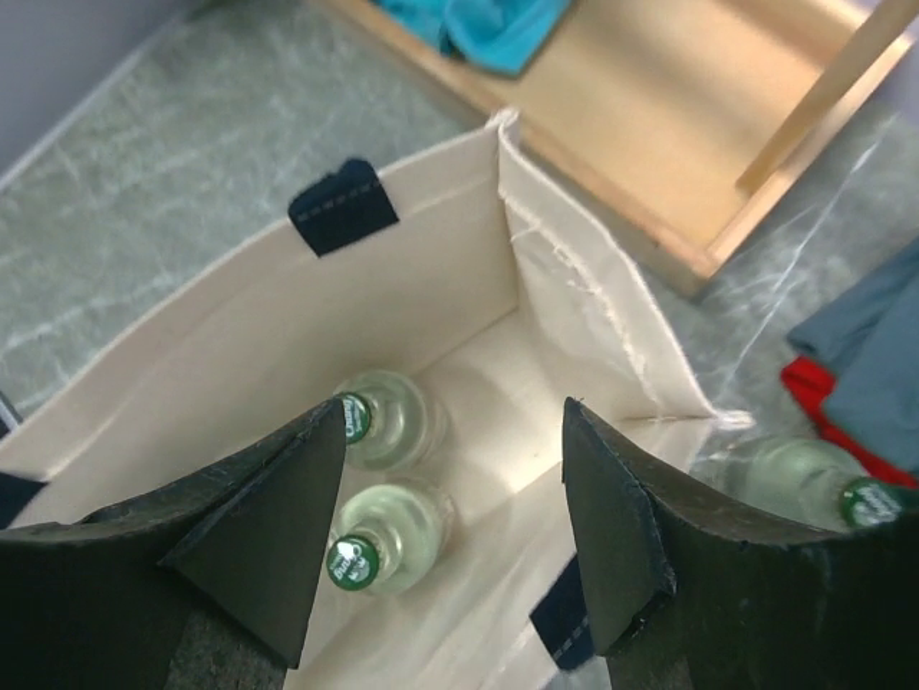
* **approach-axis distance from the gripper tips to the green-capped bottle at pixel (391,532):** 38 mm.
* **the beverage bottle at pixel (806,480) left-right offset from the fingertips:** Right by 180 mm.
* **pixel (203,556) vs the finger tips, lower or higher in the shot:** Lower.
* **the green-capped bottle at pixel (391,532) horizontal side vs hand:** Left.
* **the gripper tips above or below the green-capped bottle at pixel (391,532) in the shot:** Above.
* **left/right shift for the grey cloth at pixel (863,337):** Right by 280 mm.
